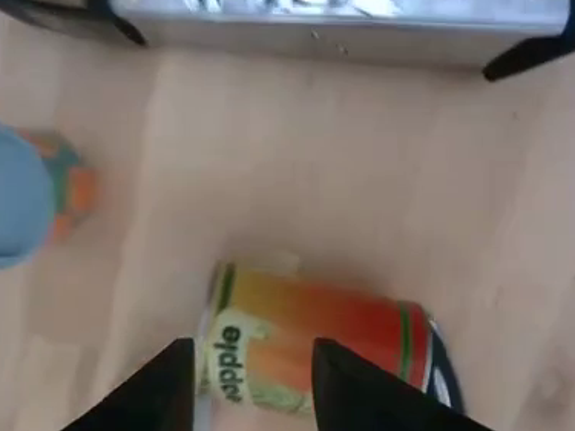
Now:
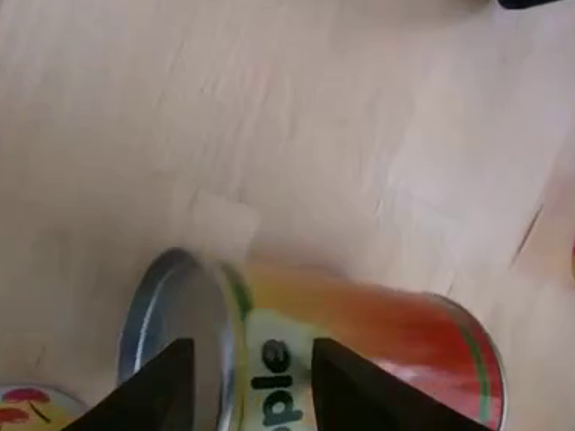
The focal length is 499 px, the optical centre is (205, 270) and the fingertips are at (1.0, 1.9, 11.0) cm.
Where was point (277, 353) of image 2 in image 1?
[232, 333]
